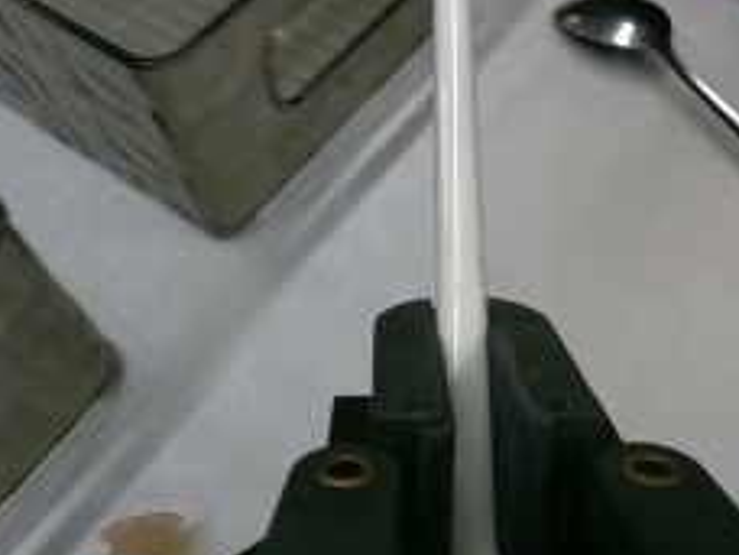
Quick one: depth of point 617,361, in millimeters? Format: JSON
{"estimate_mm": 205}
depth of point 403,433
I need it in millimeters. Format: JSON
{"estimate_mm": 76}
Are the camera and point 1,501 separated by more than 80 millimeters? Format: JSON
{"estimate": true}
What's the z-distance of point 410,82 from the camera, in millimeters? Format: JSON
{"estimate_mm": 269}
Please report the distance between the lens and point 559,423. I need it in millimeters. Format: JSON
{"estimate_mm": 73}
Work out how far point 312,56 is from the camera's viewpoint. I need it in millimeters. Format: JSON
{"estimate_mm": 220}
How long would a straight line from point 403,433 to point 410,82 be, in millimeters? Format: JSON
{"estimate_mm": 214}
depth from camera for point 669,430
I need it in millimeters. Format: JSON
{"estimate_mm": 193}
